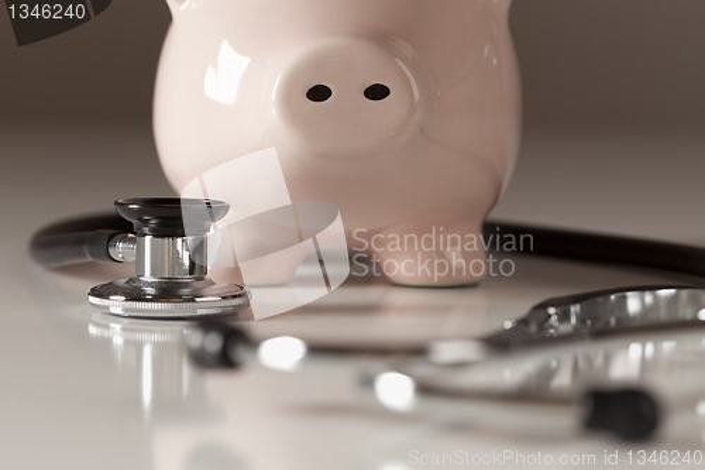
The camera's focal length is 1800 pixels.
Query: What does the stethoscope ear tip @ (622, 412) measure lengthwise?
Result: 0.015m
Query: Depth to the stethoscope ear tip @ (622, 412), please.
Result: 0.344m
